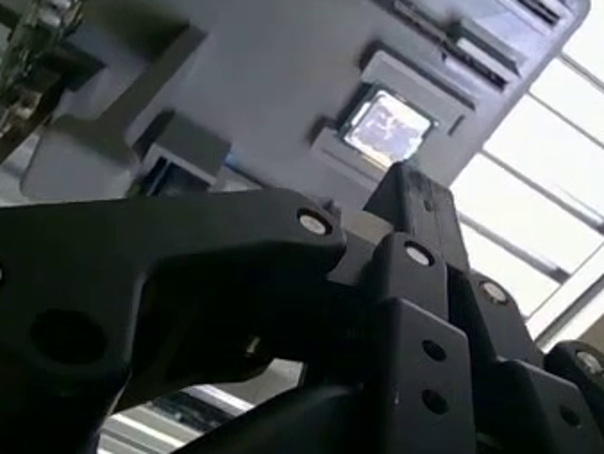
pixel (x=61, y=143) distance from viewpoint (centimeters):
22.5
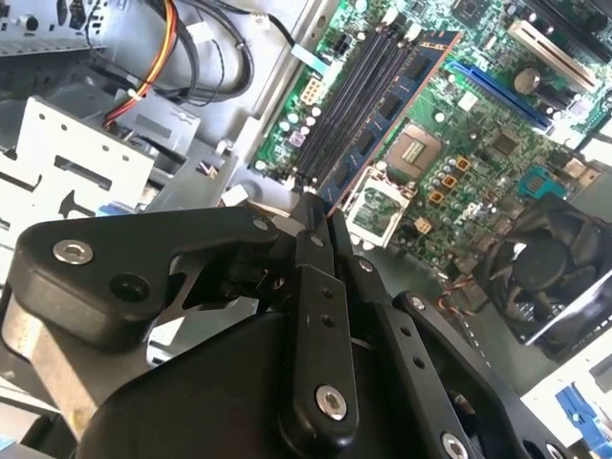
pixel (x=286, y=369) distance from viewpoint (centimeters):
7.0
